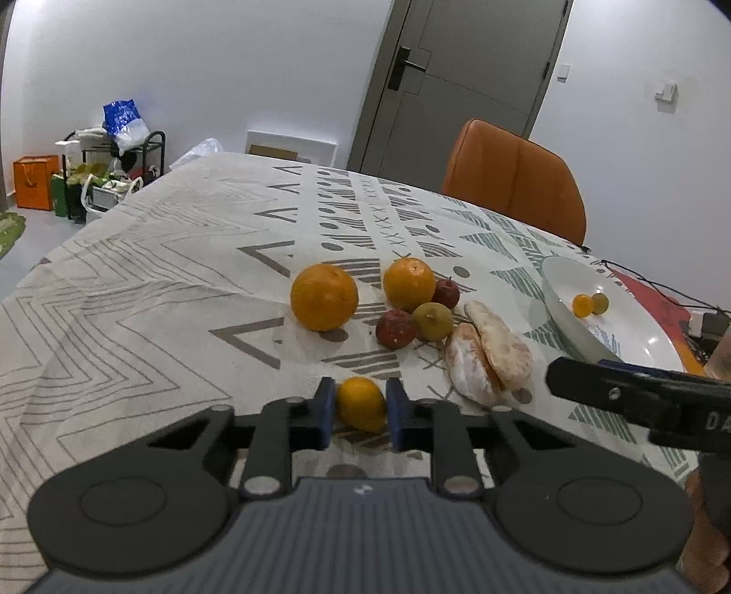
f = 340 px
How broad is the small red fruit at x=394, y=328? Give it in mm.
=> Best guess: 25 mm.
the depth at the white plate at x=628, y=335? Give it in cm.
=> Roughly 31.1 cm.
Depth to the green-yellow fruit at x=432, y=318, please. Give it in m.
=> 0.216 m.
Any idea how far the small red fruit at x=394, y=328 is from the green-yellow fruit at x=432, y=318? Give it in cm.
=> Somewhere around 2.9 cm.
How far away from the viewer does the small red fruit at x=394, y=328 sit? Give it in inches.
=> The camera is 8.1 in from the small red fruit at x=394, y=328.
